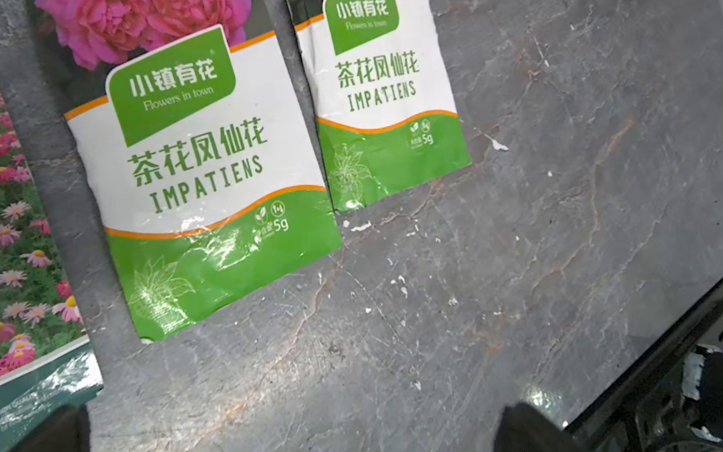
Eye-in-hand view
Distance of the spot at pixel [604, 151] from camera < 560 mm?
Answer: Yes
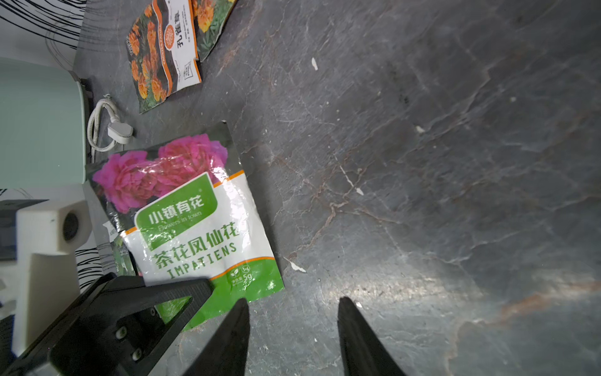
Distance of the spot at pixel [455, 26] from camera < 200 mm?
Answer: Yes
